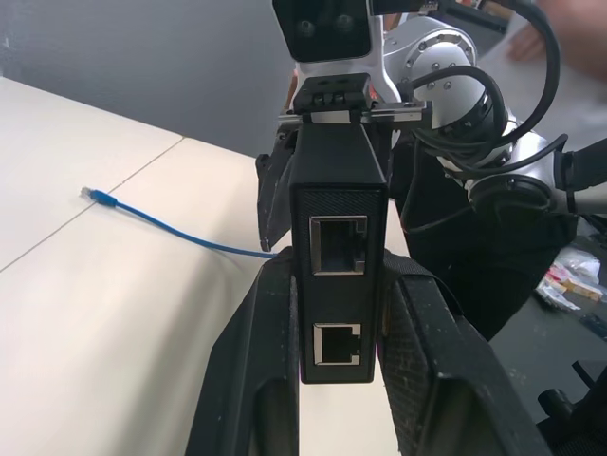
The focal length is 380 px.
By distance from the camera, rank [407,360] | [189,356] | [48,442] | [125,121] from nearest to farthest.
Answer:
[407,360], [48,442], [189,356], [125,121]

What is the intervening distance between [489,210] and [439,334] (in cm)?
29.8

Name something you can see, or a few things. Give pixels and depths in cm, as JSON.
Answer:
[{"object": "small black box", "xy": [337, 256], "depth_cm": 8.2}]

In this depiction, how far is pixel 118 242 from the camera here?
36.2cm

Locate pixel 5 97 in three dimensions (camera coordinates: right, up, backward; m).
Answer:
(-0.458, 0.203, -0.567)

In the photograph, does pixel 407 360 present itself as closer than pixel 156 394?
Yes

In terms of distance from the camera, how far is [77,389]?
233mm

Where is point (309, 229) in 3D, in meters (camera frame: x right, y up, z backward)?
(0.001, 0.000, -0.080)

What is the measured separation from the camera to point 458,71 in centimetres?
23.1

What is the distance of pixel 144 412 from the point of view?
23.5 cm

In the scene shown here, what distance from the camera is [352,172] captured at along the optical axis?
3.19 inches

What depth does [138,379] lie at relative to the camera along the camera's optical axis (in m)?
0.252

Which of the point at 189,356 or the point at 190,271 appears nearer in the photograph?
the point at 189,356

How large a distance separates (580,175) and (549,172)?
0.073 feet

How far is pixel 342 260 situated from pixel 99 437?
21.7 centimetres

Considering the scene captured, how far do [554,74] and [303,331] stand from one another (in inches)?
7.78

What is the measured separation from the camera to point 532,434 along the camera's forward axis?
5.0cm

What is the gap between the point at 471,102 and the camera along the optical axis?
0.263 meters
